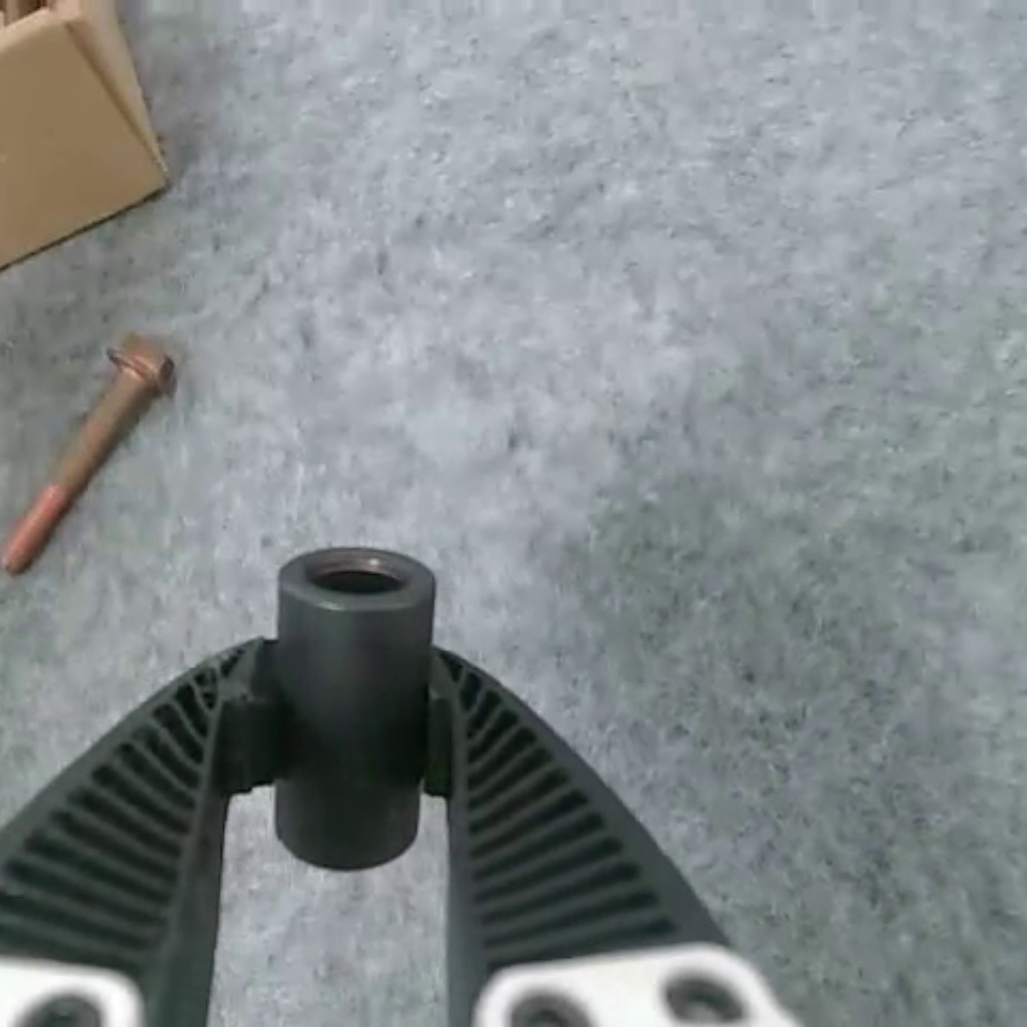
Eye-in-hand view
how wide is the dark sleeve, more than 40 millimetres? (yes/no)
no

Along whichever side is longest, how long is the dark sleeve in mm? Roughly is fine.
43

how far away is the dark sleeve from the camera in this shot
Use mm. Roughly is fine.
120

